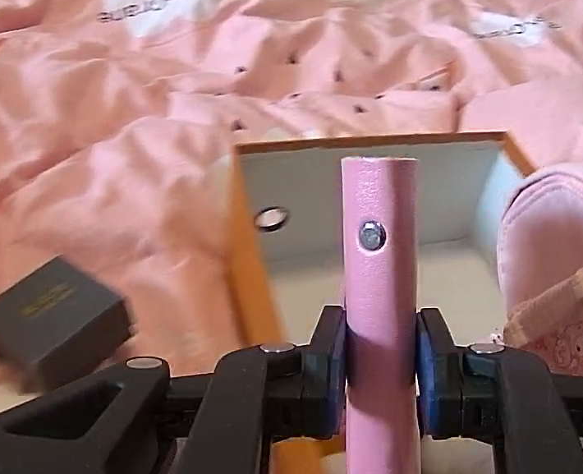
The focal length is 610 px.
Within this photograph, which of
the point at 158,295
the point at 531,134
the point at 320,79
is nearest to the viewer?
the point at 158,295

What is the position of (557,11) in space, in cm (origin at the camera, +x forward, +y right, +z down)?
(91.4, 44.1, -37.8)

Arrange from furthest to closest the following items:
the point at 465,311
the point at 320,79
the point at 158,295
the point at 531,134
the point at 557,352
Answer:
the point at 320,79, the point at 531,134, the point at 465,311, the point at 158,295, the point at 557,352

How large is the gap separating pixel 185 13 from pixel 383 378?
0.65 m

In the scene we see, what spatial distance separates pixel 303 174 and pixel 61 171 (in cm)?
19.8

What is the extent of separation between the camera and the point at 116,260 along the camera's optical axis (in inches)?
16.97

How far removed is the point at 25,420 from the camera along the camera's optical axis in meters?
0.08

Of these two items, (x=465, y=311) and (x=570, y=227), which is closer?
(x=570, y=227)

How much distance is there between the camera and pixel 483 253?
509 mm

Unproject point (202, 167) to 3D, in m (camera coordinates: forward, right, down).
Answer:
(0.499, -0.074, -0.056)

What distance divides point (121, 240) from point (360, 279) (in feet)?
1.09

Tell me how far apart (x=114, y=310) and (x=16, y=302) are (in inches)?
2.62

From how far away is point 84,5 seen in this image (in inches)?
27.71

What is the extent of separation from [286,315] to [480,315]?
15.3 cm

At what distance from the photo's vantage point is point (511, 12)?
922 millimetres

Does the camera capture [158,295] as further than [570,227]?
Yes

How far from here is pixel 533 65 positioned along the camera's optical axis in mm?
784

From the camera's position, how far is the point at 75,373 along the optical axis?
1.125 feet

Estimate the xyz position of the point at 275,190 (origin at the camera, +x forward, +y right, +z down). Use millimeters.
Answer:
(441, -12, -33)

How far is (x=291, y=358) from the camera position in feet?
0.38

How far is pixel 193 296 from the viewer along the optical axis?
424 mm

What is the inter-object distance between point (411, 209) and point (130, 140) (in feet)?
1.37

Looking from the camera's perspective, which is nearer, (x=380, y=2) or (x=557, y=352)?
(x=557, y=352)
